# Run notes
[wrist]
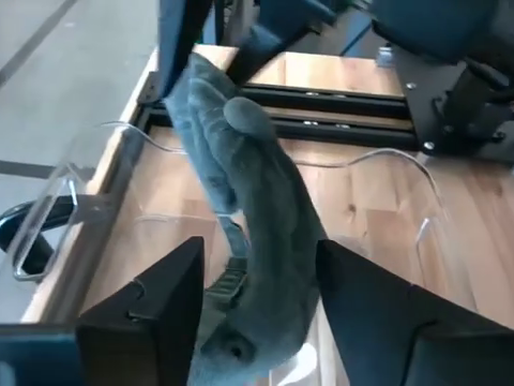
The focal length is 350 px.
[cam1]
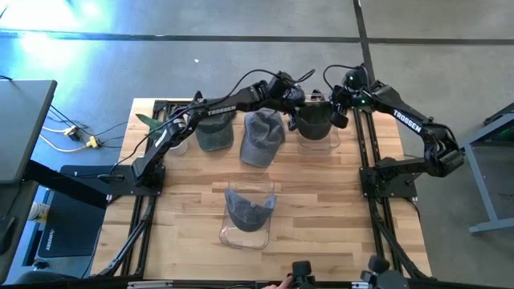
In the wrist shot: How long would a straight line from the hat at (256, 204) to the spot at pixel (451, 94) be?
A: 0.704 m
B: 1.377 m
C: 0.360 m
C: 0.360 m
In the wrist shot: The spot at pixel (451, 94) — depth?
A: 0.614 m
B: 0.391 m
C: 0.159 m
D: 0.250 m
B: 0.391 m
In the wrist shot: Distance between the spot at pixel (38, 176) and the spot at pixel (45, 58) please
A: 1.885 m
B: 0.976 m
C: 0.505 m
B: 0.976 m
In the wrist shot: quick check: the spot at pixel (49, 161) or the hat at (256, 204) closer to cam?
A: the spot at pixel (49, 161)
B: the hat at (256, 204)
B: the hat at (256, 204)
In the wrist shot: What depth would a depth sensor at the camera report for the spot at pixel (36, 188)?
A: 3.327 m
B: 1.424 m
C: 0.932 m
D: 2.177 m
B: 1.424 m
